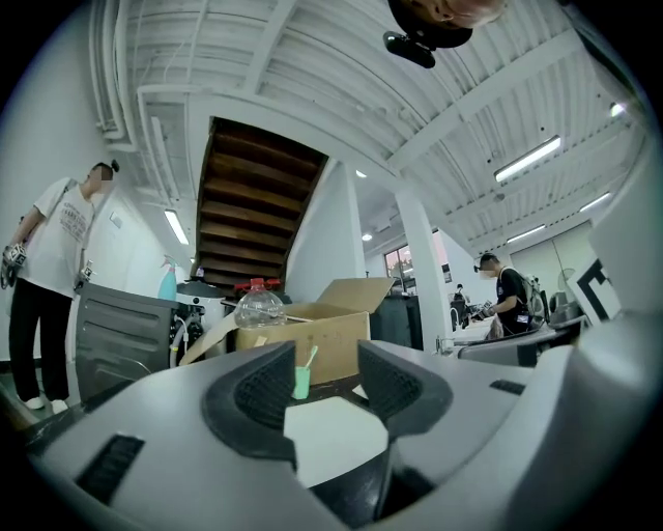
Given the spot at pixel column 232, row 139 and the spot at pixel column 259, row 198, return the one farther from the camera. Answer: the spot at pixel column 259, row 198
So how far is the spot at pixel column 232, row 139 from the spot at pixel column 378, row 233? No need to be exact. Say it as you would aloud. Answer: twenty-one feet
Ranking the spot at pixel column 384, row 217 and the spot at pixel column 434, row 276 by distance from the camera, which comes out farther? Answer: the spot at pixel column 384, row 217
